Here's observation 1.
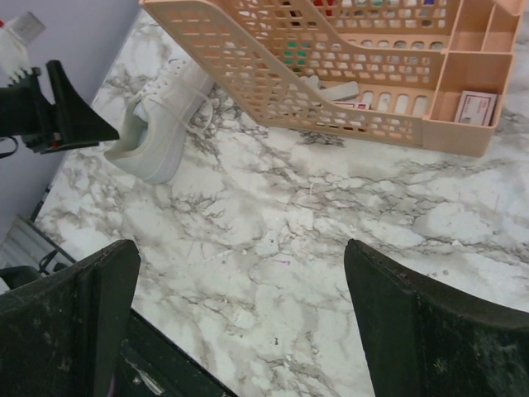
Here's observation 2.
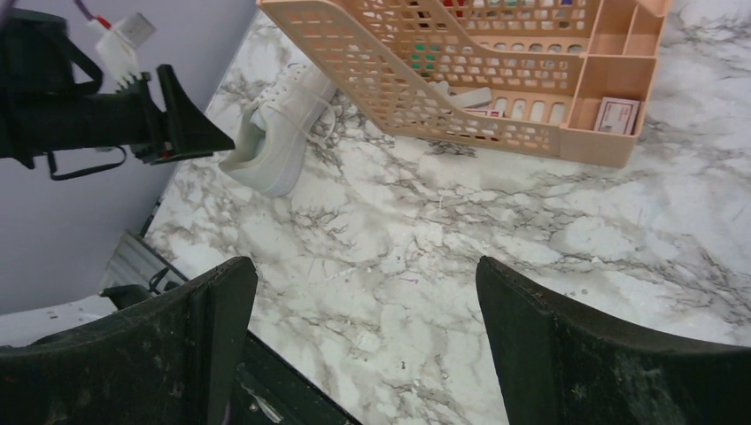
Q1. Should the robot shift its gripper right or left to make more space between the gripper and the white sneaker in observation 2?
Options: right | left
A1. right

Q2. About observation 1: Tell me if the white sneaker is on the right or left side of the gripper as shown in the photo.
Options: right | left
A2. left

